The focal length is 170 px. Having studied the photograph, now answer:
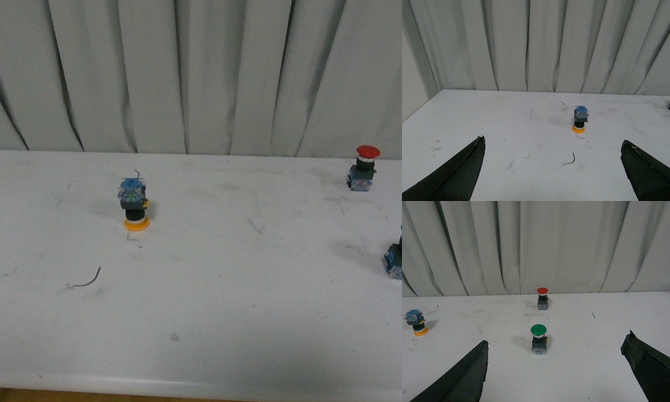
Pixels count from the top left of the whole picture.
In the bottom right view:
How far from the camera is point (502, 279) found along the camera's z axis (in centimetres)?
66.2

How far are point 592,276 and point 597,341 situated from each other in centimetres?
28.8

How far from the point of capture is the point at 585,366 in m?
0.392

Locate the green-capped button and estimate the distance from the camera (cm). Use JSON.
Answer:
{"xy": [539, 344], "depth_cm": 40.7}

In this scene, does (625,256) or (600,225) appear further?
(625,256)

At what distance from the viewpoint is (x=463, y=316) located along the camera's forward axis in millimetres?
585

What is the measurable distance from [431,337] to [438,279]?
0.870ft

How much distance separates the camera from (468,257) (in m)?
0.603

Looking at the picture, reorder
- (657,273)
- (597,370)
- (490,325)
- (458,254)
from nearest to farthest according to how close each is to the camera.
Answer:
1. (597,370)
2. (490,325)
3. (458,254)
4. (657,273)

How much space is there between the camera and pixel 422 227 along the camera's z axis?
539mm

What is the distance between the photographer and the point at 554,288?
68.5 cm

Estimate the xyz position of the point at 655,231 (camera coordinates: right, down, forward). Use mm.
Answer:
(397, -239, 550)

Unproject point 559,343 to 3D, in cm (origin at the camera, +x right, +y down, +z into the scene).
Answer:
(6.4, 11.0, 45.8)

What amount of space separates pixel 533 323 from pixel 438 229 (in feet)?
1.458

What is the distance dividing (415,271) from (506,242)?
1.292 ft

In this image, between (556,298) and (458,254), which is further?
(556,298)

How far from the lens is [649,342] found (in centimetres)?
45.4

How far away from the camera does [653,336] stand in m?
0.471
